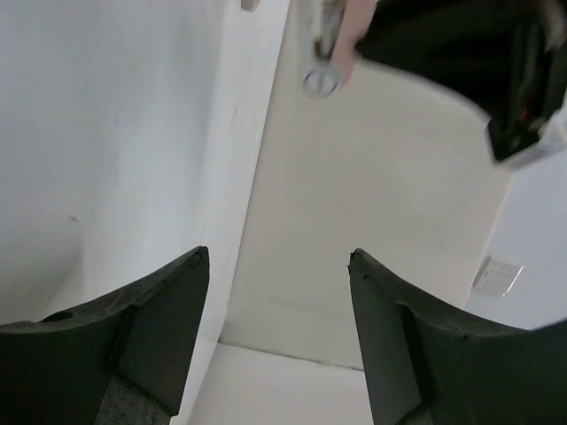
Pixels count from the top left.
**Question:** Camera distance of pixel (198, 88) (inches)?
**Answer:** Roughly 9.7 in from the viewpoint.

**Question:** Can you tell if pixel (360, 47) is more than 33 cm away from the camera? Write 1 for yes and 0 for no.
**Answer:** 0

